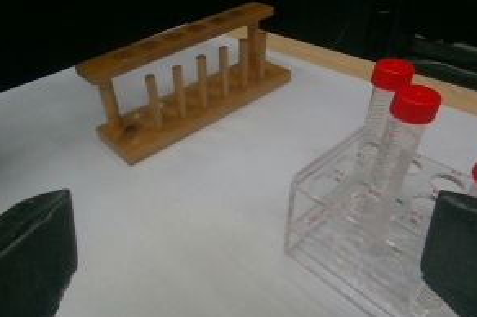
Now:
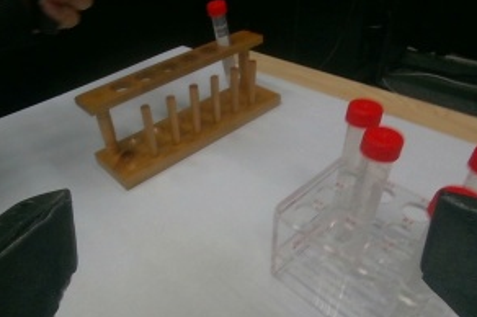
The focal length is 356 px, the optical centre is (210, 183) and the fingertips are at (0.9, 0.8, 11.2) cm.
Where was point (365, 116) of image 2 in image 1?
[394, 76]
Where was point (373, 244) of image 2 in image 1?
[400, 216]
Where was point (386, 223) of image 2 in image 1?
[414, 194]
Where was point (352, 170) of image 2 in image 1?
[374, 141]
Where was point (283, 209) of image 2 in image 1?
[301, 180]
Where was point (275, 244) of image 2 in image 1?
[290, 219]
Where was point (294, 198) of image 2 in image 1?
[314, 167]
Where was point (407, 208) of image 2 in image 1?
[436, 179]
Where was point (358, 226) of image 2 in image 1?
[383, 197]
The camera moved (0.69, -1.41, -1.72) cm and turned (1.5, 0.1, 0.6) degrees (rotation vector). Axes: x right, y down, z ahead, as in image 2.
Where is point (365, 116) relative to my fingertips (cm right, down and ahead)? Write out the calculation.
In image 1: (394, 76)
Lens distortion: small
Corrected for the turn = (394, 76) rotated by (-1.5, -0.1, -0.6) degrees = (391, 84)
Shift in y = 84 - 116 = -32 px
Pixels from centre = 84 - 183 = -99 px
Depth = (focal length * move down - pixels from centre * move ahead) / shift = (356 * (-1.41) - (-99) * (-1.72)) / (-32) = (-501.96 - 170.28) / (-32) = -672.24 / (-32) = 21.0 cm
Right of the camera = (x - centre x) * depth / focal length = (365 - 210) * 21.0 / 356 = 9.1 cm
Down from the camera = (y - centre y) * depth / focal length = (116 - 183) * 21.0 / 356 = -4.0 cm
From the fingertips = (right, down, depth) - fingertips = (9.1, -4.0, 21.0) - (0.9, 0.8, 11.2) = (8.2, -4.8, 9.8) cm
Would the fingertips close on that exact spot? no
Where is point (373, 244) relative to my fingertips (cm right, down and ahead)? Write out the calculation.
In image 1: (400, 216)
Lens distortion: small
Corrected for the turn = (400, 216) rotated by (-1.5, -0.1, -0.6) degrees = (400, 223)
Shift in x = 400 - 373 = 27 px
Pixels from centre = 400 - 210 = 190 px
Depth = (focal length * move right - pixels from centre * move ahead) / shift = (356 * 0.69 - 190 * (-1.72)) / 27 = (245.64 - (-326.8)) / 27 = 572.44 / 27 = 21.2 cm
Right of the camera = (x - centre x) * depth / focal length = (373 - 210) * 21.2 / 356 = 9.7 cm
Down from the camera = (y - centre y) * depth / focal length = (244 - 183) * 21.2 / 356 = 3.6 cm
From the fingertips = (right, down, depth) - fingertips = (9.7, 3.6, 21.2) - (0.9, 0.8, 11.2) = (8.8, 2.8, 10.0) cm
Would the fingertips close on that exact spot? no
